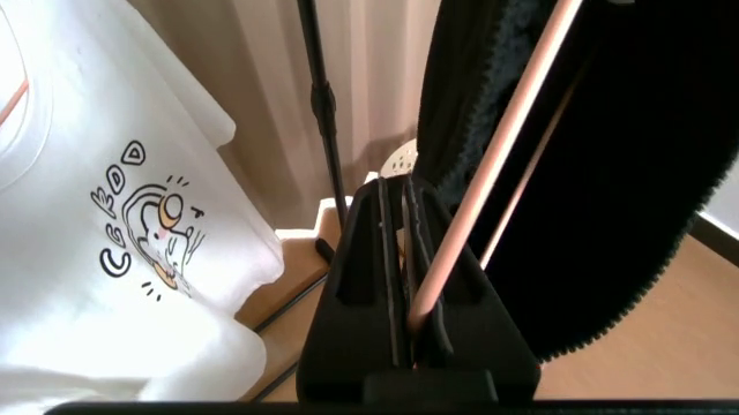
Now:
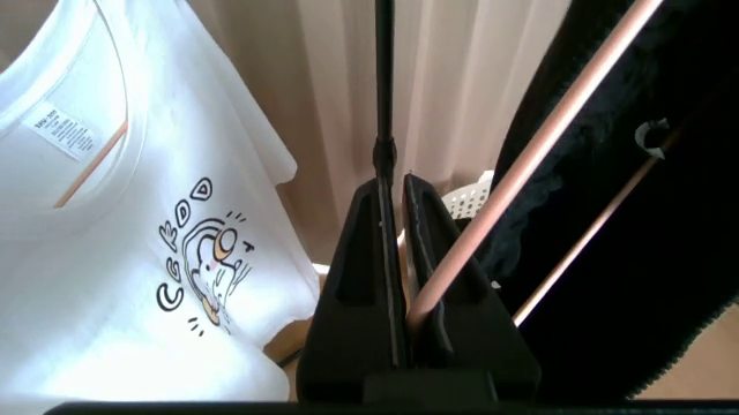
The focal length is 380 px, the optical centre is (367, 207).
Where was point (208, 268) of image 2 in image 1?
[157, 236]
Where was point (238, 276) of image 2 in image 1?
[192, 243]
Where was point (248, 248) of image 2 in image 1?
[198, 214]
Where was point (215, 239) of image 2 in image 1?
[159, 206]
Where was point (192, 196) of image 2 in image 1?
[123, 161]
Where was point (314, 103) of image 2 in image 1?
[245, 58]
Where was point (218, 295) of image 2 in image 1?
[174, 264]
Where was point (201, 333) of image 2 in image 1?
[158, 298]
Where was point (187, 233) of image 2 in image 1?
[125, 200]
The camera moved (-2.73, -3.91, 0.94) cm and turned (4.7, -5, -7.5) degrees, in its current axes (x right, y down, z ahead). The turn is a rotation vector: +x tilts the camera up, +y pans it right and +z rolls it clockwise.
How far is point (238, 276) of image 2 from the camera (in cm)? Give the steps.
In image 1: (192, 243)
Lens distortion: small
With the camera's turn undone = (192, 243) rotated by (-4.7, 5, 7.5) degrees = (224, 252)
Parallax in y = 252 − 276 = -24 px
Pixels from centre = 252 − 207 = 45 px
Depth = (focal length × move down − pixels from centre × move ahead) ÷ parallax = (380 × (-3.91) − 45 × 0.94) ÷ (-24) = (-1485.8 − 42.3) ÷ (-24) = -1528.1 ÷ (-24) = 63.7 cm
